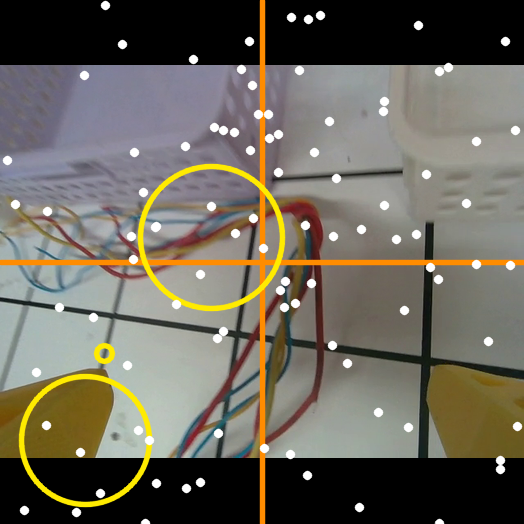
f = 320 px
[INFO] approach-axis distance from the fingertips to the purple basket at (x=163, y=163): 11.1 centimetres
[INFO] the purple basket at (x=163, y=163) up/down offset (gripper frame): up: 4.4 centimetres
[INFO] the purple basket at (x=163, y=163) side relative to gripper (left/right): left
